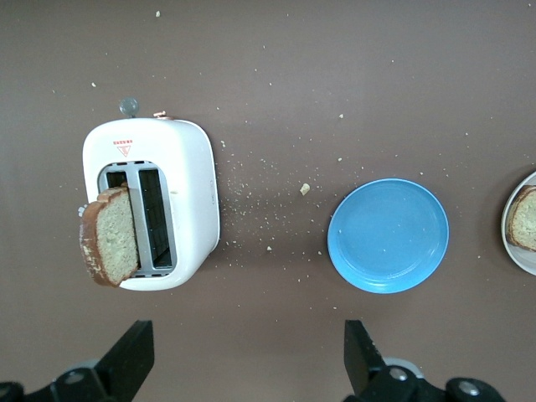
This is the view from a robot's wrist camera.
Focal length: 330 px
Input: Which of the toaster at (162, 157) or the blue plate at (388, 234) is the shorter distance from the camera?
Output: The toaster is the nearer one.
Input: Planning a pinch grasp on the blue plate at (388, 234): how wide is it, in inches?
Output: Around 7.8 inches across.
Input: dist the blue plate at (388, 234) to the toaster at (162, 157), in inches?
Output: Roughly 15.1 inches.
